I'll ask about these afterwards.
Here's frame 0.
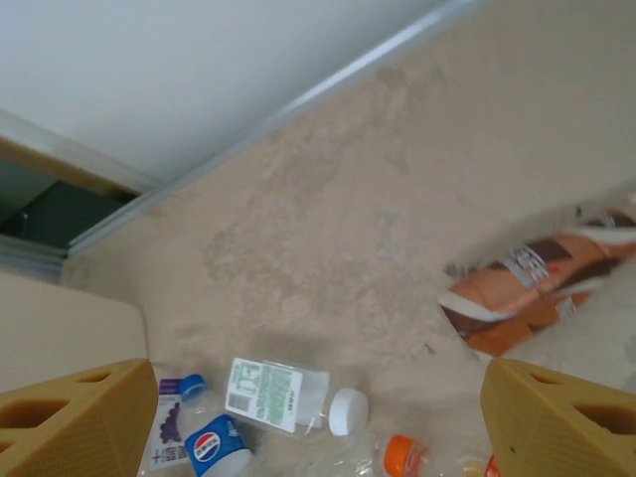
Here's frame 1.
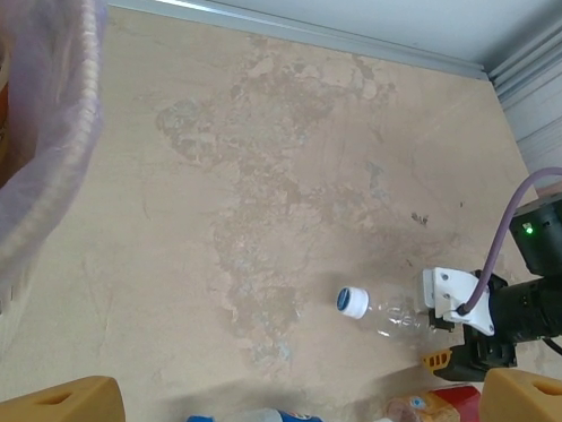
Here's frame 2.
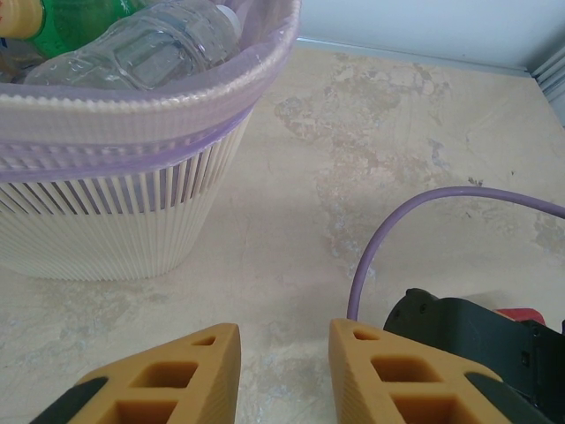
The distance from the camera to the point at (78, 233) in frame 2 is 0.205m.
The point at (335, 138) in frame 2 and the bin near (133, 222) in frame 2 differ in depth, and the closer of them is the bin near (133, 222) in frame 2.
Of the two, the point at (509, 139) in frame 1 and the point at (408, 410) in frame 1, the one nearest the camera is the point at (408, 410) in frame 1.
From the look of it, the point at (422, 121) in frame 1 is 0.689m from the camera.
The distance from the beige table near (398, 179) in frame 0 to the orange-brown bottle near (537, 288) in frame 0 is 0.190m.
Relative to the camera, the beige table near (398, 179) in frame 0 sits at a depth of 0.409m.
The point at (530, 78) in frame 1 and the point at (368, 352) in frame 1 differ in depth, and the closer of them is the point at (368, 352) in frame 1.
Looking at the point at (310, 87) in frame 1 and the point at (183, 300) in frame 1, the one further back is the point at (310, 87) in frame 1.
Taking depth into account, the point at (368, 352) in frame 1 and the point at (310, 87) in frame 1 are 0.347m apart.
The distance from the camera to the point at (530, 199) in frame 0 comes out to 0.328m.
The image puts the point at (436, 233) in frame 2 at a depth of 0.509m.
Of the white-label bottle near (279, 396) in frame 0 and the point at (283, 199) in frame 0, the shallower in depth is the white-label bottle near (279, 396) in frame 0.
